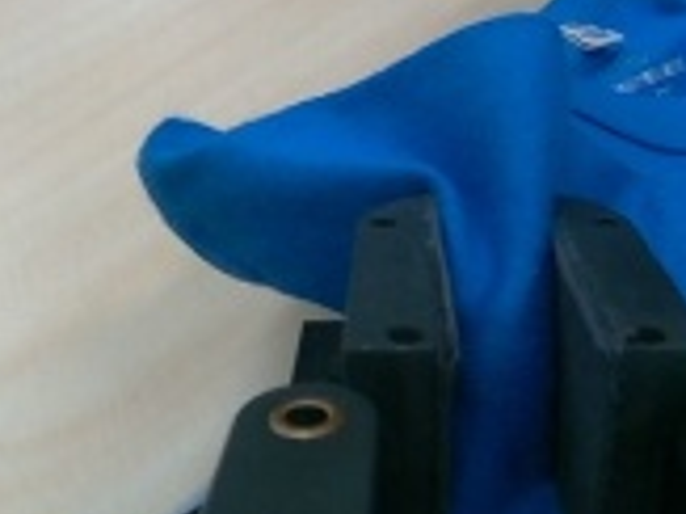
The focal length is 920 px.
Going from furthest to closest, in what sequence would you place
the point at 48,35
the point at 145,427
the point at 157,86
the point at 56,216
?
the point at 48,35 > the point at 157,86 > the point at 56,216 > the point at 145,427

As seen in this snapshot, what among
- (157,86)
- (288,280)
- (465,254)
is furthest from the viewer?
(157,86)

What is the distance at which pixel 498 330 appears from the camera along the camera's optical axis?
0.330ft

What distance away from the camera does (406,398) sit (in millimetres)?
79

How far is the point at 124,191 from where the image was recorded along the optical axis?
24.3 centimetres

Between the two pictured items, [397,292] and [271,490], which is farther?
[397,292]

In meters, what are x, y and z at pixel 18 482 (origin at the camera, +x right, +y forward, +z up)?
(-0.064, 0.191, -0.045)

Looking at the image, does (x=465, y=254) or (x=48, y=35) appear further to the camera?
(x=48, y=35)

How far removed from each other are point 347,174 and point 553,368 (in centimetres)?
4.6

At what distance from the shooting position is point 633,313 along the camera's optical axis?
0.081 metres

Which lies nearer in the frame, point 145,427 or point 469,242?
point 469,242

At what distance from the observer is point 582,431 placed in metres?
0.084

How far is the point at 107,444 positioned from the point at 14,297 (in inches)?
1.95

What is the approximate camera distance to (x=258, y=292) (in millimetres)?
218

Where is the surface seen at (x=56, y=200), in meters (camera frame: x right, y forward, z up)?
(-0.074, 0.244, 0.015)

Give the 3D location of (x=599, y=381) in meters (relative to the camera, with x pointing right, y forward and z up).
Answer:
(0.023, 0.079, -0.011)

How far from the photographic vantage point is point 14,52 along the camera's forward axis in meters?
0.287

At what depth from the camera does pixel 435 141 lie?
0.451 feet

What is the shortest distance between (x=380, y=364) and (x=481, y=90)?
7.3cm

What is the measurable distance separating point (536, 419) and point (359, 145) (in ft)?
0.188

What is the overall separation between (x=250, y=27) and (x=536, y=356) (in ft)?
0.703

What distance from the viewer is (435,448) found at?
0.263 feet
